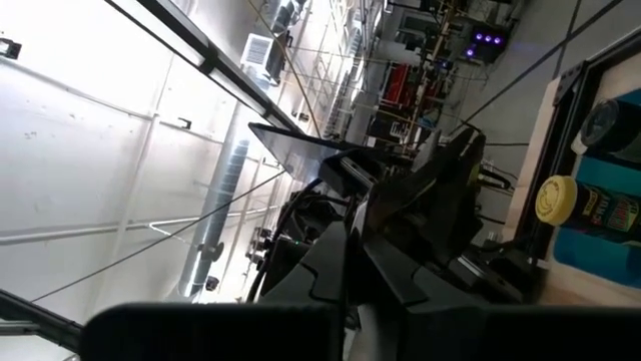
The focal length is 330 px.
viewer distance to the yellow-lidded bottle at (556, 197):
31.1 cm
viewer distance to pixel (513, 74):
355.5 cm
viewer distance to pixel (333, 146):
97.2 cm
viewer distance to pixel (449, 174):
22.6 cm
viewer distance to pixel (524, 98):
306.2 cm
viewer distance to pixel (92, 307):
272.4 cm
